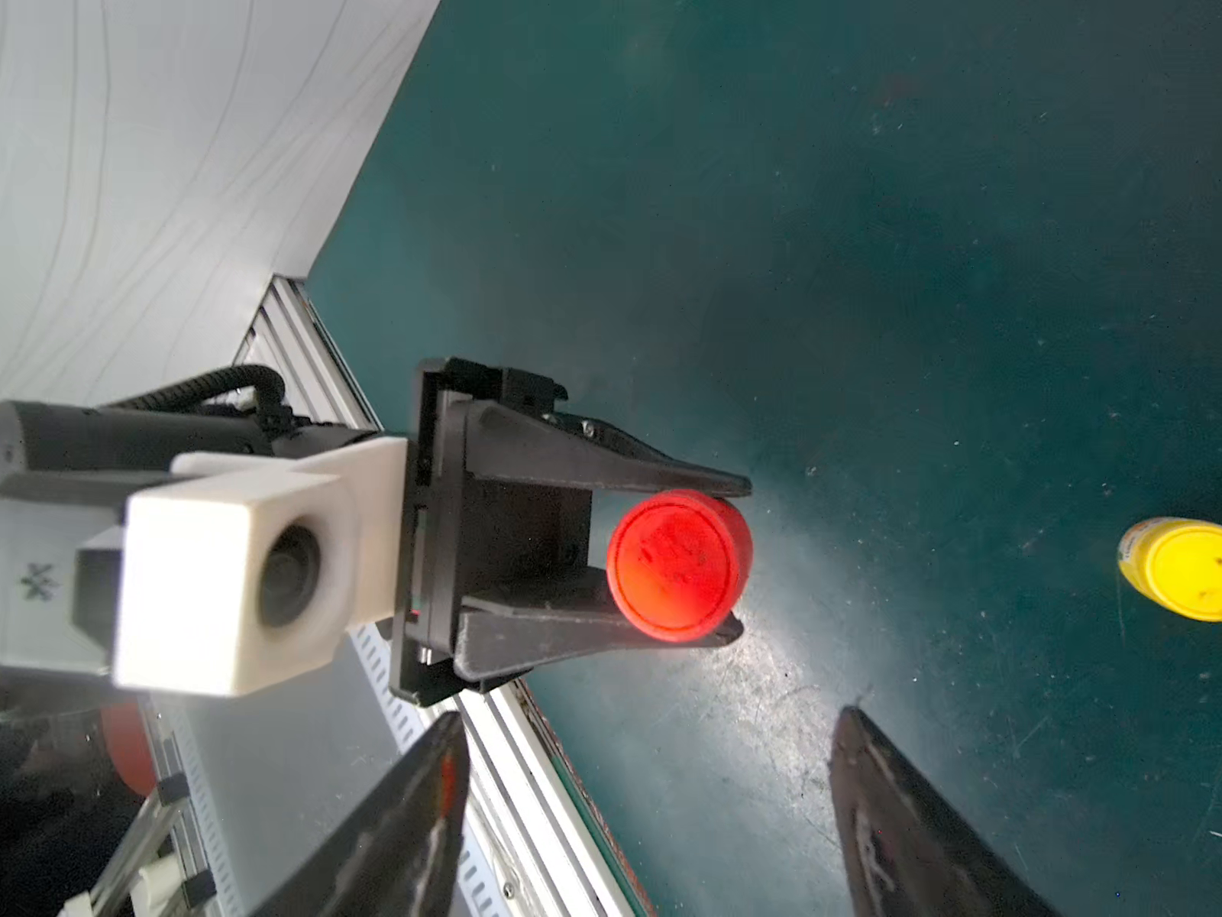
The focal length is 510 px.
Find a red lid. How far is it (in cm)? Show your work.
Pixel: (679, 558)
Edge pixels: (610, 541), (743, 588)
Size in the image = √((743 - 610)² + (588 - 541)²) = 141 px
Actual size ≈ 3.4 cm
Distance = focal length × actual size / size in the image = 510 × 3.4 / 141 = 12.3 cm
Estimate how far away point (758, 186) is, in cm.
31.9
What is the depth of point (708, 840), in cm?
30.9
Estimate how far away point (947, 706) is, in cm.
25.5
